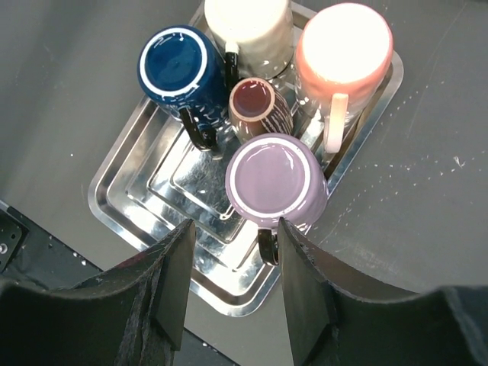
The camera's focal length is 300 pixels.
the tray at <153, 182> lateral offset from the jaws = Left 0.109 m.
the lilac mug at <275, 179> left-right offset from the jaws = Right 0.031 m.
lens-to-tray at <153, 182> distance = 0.374 m.
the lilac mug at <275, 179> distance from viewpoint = 0.257 m.
